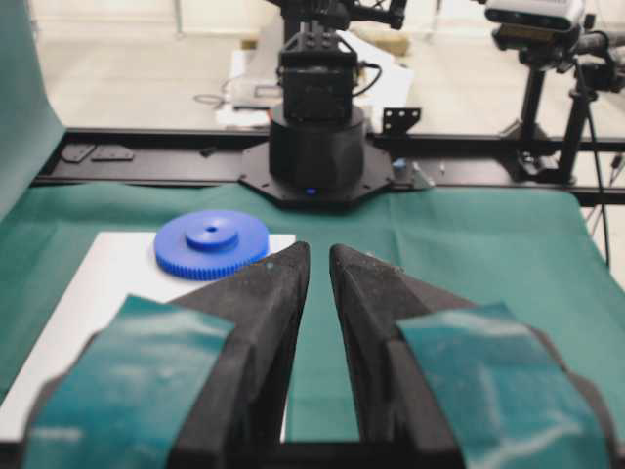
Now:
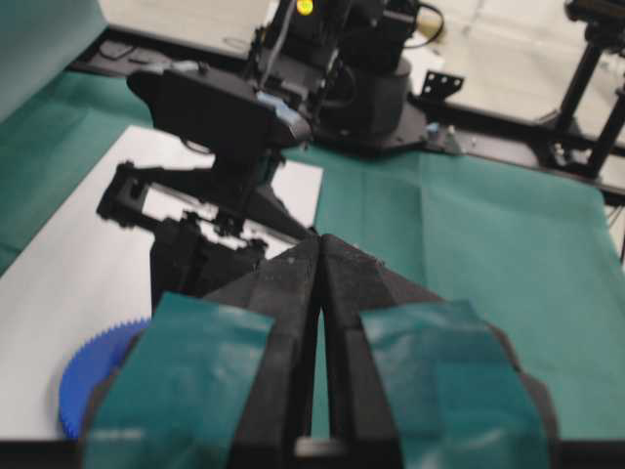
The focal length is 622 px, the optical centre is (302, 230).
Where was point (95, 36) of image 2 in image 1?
[55, 144]
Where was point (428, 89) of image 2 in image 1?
[388, 125]
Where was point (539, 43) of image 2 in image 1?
hidden
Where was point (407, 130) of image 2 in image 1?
[372, 176]
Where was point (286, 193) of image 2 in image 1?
hidden
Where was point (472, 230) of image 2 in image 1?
[452, 265]
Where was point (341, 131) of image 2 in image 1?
[307, 190]
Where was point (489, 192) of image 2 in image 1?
[464, 221]
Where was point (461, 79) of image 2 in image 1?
[418, 110]
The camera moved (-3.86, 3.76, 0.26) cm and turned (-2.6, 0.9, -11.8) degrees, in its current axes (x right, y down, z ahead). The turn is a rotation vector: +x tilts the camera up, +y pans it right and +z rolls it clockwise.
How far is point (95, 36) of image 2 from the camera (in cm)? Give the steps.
Match in image 1: (55, 144)
Lens distortion: small
Corrected for the turn = (55, 144) rotated by (2.6, -0.9, 11.8) degrees = (67, 64)
Disparity in x = 67 - 95 = -28 px
Pixels from centre = 67 - 302 = -235 px
Depth = (focal length * move right - pixels from centre * move ahead) / disparity = (622 * (-3.86) - (-235) * 0.26) / (-28) = (-2400.92 - (-61.1)) / (-28) = -2339.82 / (-28) = 83.6 cm
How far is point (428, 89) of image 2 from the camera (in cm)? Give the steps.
Match in image 1: (388, 125)
Lens distortion: small
Corrected for the turn = (388, 125) rotated by (2.6, -0.9, 11.8) degrees = (401, 115)
Disparity in x = 401 - 428 = -27 px
Pixels from centre = 401 - 302 = 99 px
Depth = (focal length * move right - pixels from centre * move ahead) / disparity = (622 * (-3.86) - 99 * 0.26) / (-27) = (-2400.92 - 25.74) / (-27) = -2426.66 / (-27) = 89.9 cm
